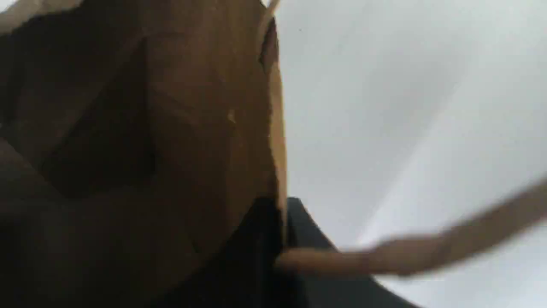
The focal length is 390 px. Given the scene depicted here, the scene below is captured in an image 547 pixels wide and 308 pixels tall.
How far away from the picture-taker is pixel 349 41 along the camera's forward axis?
12.18 inches

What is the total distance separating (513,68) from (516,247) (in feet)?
0.365

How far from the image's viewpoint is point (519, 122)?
0.798 feet

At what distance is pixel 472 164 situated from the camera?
25.2 centimetres

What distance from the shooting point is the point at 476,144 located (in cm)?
25.3

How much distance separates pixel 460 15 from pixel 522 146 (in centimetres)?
9.8

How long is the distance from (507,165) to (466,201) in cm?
3.3

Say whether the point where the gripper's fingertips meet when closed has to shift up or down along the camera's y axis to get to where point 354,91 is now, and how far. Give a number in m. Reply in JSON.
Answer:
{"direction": "up", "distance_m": 0.060}

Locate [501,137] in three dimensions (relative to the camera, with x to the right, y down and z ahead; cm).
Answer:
(14.1, 0.3, 24.7)

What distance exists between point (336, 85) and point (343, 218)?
103 mm

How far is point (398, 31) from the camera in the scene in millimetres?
291

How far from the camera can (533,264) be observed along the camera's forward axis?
0.749ft

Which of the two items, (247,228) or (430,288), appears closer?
(247,228)

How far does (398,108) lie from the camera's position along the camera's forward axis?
28.1 cm

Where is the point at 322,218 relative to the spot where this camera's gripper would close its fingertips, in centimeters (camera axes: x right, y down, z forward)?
(3.4, 3.6, 17.4)

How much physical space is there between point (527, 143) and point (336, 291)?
8.87 inches

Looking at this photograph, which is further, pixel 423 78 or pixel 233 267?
pixel 423 78

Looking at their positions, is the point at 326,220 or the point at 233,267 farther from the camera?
the point at 326,220

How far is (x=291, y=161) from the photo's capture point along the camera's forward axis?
0.315m

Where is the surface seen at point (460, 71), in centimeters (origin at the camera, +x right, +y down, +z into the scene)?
(12.4, -4.1, 26.5)

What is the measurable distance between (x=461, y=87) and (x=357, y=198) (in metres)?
0.105

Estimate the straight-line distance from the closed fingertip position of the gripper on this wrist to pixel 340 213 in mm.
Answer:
177

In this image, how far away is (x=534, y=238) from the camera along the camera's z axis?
231mm

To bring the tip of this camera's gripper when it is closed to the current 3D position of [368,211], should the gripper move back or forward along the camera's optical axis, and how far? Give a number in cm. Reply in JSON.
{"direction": "forward", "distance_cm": 15.9}

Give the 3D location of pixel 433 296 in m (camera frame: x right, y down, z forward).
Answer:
(0.099, 0.105, 0.250)
